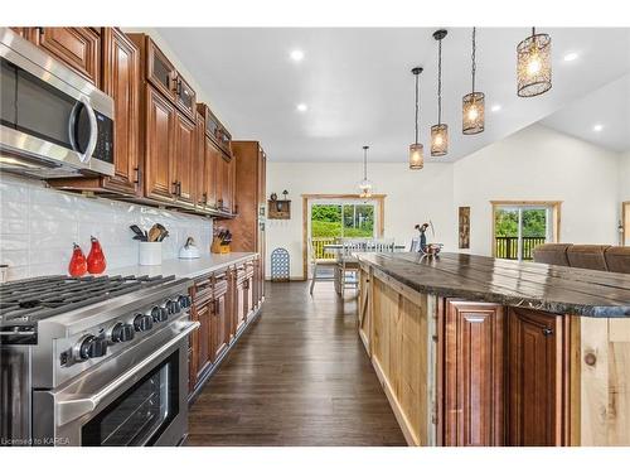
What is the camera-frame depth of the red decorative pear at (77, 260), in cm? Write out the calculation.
Edges: (77, 244), (77, 277)
True size across the line of sight: about 17.5 cm
Size in the image = 277 - 244 = 33 px
Focal length: about 340 px
Depth = focal length * true size / size in the image = 340 * 17.5 / 33 = 180.3 cm
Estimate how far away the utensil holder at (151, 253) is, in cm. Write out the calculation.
Edges: (150, 241), (150, 265)
True size across the line of sight: about 17.1 cm
Size in the image = 265 - 241 = 24 px
Depth = focal length * true size / size in the image = 340 * 17.1 / 24 = 242.3 cm
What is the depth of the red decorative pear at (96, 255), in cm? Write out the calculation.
Edges: (94, 236), (94, 275)
True size across the line of sight: about 21.4 cm
Size in the image = 275 - 236 = 39 px
Depth = focal length * true size / size in the image = 340 * 21.4 / 39 = 186.6 cm
